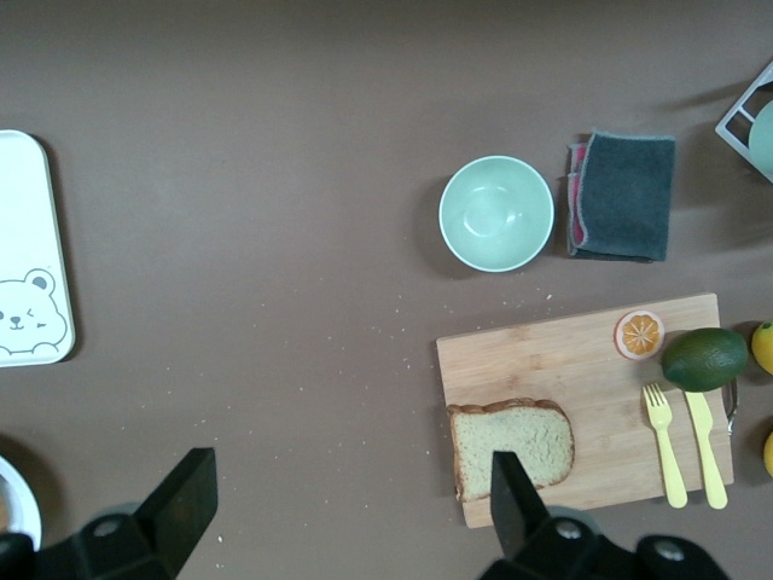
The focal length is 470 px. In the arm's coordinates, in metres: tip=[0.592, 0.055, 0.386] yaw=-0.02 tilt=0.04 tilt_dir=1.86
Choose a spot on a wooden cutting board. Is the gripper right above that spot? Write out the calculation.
Wooden cutting board: at (564, 361)
Where the gripper would land: (381, 315)
Error right in the image ~ 0.214 m
Error up in the image ~ -0.056 m
Image right, in the arm's axes = (cos(yaw), sin(yaw)) = (cos(-0.02), sin(-0.02)) = (1.000, -0.020)
Image up, in the arm's axes = (-sin(yaw), cos(yaw)) = (0.020, 1.000)
Move = error right * image right + error up * image up = 0.214 * (1.000, -0.020) + (-0.056) * (0.020, 1.000) = (0.213, -0.060) m
Goal = tip + move = (0.592, 0.055) + (0.213, -0.060) = (0.805, -0.005) m
Distance to move = sqrt(0.213**2 + (-0.060)**2) = 0.221 m
Lined up (within 0.02 m)? 0.221 >= 0.02, so no
